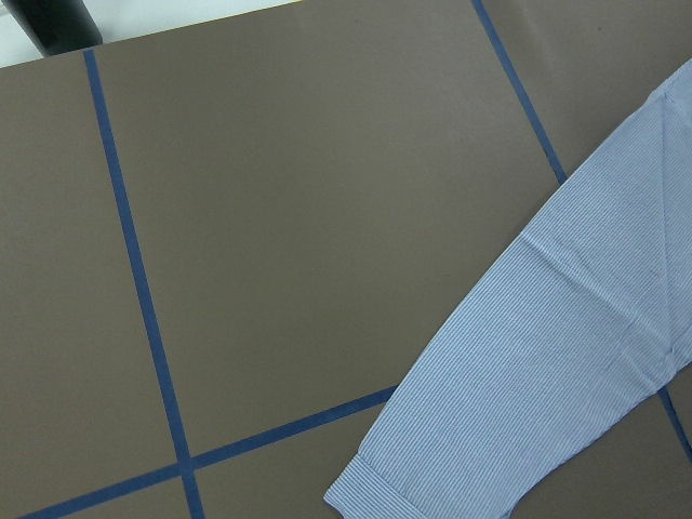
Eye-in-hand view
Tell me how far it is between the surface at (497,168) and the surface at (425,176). 2.8 inches
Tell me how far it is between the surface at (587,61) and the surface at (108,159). 19.3 inches
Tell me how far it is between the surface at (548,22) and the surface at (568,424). 16.2 inches
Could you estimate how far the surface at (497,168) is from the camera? 19.2 inches
